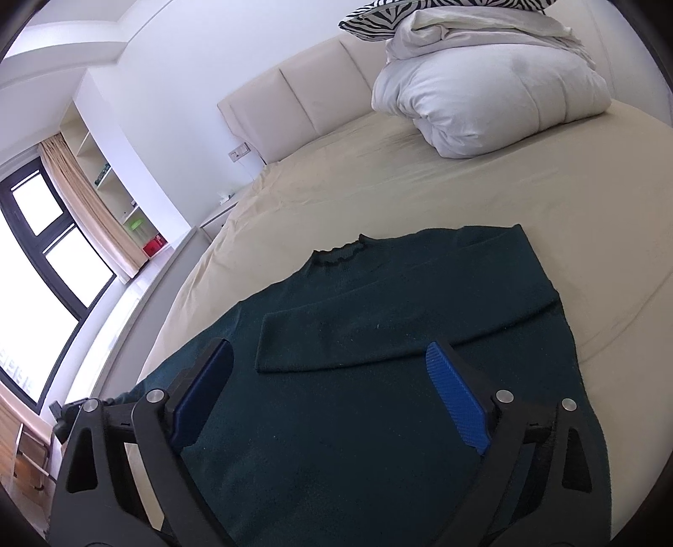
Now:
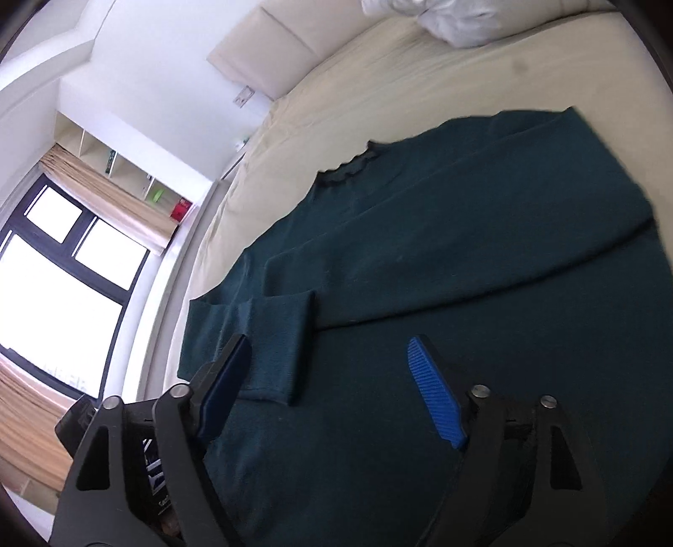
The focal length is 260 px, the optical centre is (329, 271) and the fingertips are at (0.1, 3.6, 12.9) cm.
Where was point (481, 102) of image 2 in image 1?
[452, 216]
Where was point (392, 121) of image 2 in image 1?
[380, 220]
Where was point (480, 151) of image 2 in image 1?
[446, 255]
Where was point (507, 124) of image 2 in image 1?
[468, 237]
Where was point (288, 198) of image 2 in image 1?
[282, 266]
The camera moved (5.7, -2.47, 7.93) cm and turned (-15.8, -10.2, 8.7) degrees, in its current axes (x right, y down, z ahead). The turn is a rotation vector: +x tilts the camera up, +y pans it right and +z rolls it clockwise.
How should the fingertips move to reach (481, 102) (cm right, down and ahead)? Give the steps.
Match in image 1: (452, 216)
Lens distortion: too large to triangulate
Estimated depth ≈ 18.0 cm
Right of the camera ≈ 14.8 cm
Down from the camera ≈ -16.5 cm
From the fingertips = (right, down, depth) − fingertips = (14.8, -16.5, 18.0) − (0.1, 3.6, 12.9) = (14.7, -20.1, 5.1) cm
Is that point where the fingertips would close? no
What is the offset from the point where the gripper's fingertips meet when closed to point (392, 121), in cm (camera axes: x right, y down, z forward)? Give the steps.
Match in image 1: (380, 220)
Lens distortion: too large to triangulate
Estimated depth ≈ 26.9 cm
Right of the camera ≈ 7.6 cm
Down from the camera ≈ -18.0 cm
From the fingertips = (right, down, depth) − fingertips = (7.6, -18.0, 26.9) − (0.1, 3.6, 12.9) = (7.5, -21.6, 14.0) cm
Is that point where the fingertips would close? no
